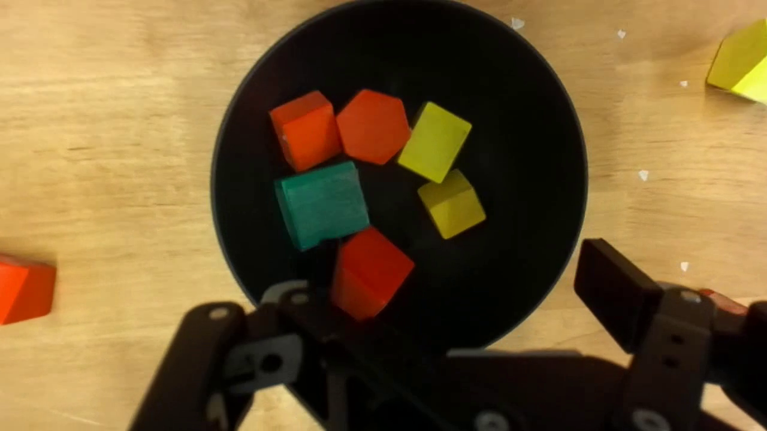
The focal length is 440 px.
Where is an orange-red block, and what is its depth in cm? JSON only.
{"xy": [26, 292], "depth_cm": 23.6}
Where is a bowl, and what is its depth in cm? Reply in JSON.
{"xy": [530, 179], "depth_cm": 22.7}
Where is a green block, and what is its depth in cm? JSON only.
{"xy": [327, 203], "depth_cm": 22.9}
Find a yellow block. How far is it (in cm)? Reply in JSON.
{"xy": [742, 66], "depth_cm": 24.3}
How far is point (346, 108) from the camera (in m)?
0.22
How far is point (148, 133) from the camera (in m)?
0.25
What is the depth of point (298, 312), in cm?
10.8
